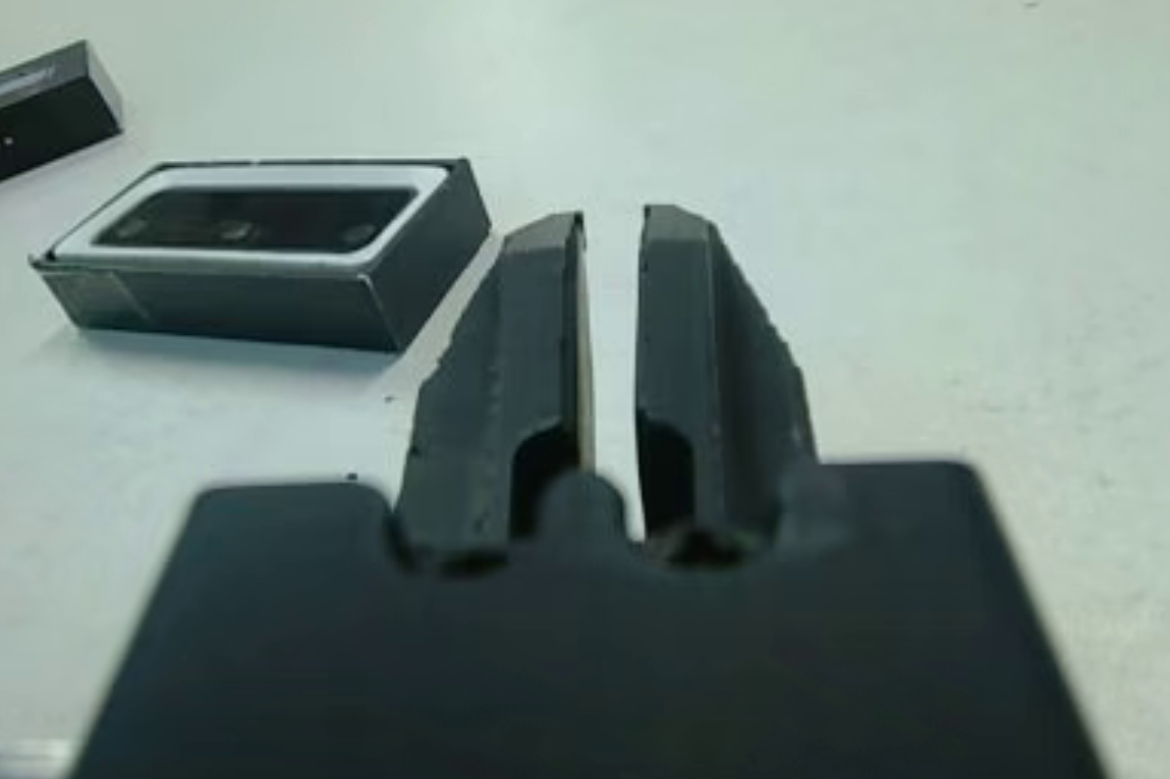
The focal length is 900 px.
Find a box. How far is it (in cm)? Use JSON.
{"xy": [337, 252], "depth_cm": 20.1}
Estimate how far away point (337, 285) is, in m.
0.195
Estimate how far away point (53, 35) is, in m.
0.495
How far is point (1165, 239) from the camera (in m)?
0.177
